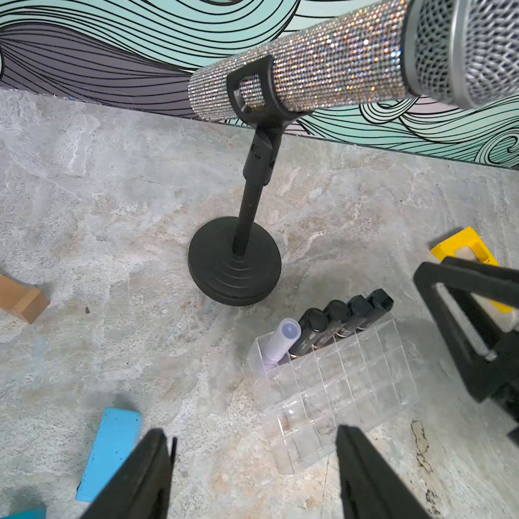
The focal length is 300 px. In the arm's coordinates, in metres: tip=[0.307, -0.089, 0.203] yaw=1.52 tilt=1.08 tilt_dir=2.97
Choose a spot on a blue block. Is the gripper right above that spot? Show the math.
Blue block: at (119, 429)
Where the gripper would land: (203, 473)
Gap right in the image ≈ -0.068 m
Gap up in the image ≈ 0.025 m
Image right, in the arm's axes = (cos(yaw), sin(yaw)) = (cos(1.52), sin(1.52)) = (0.051, 0.999)
Image up, in the arm's axes = (-sin(yaw), cos(yaw)) = (-0.999, 0.051)
Move = gap right × image right + gap up × image up = -0.068 × (0.051, 0.999) + 0.025 × (-0.999, 0.051) = (-0.028, -0.067) m
Target = tip + move = (0.307, -0.089) + (-0.028, -0.067) = (0.279, -0.156) m
Length of the move = √((-0.028)² + (-0.067)²) = 0.073 m
Lined up (within 0.02 m)? 0.073 ≥ 0.02, so no
